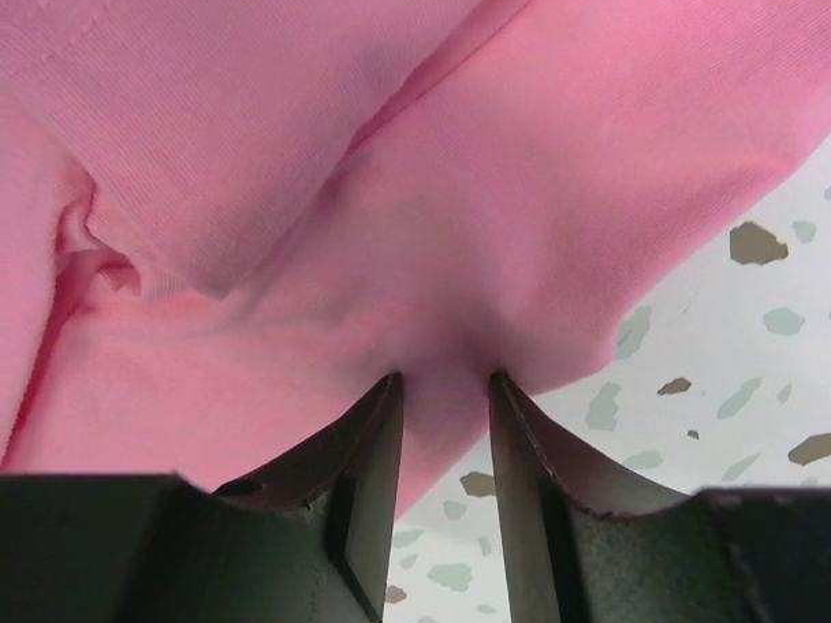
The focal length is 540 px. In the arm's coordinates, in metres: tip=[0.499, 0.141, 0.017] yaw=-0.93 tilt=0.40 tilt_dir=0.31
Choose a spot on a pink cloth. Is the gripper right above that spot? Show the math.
Pink cloth: at (283, 194)
Going straight down, the gripper lands at: (443, 384)
Error right in the image ≈ -0.031 m
Error up in the image ≈ 0.063 m
Image right, in the arm's axes = (cos(yaw), sin(yaw)) = (cos(-0.93), sin(-0.93)) = (0.598, -0.802)
Image up, in the arm's axes = (-sin(yaw), cos(yaw)) = (0.802, 0.598)
Move = error right * image right + error up * image up = -0.031 * (0.598, -0.802) + 0.063 * (0.802, 0.598) = (0.032, 0.063) m
New position = tip + move = (0.499, 0.141) + (0.032, 0.063) = (0.531, 0.204) m
Length of the move = sqrt(0.032^2 + 0.063^2) = 0.071 m
Lined up (within 0.02 m)? 0.071 >= 0.02, so no
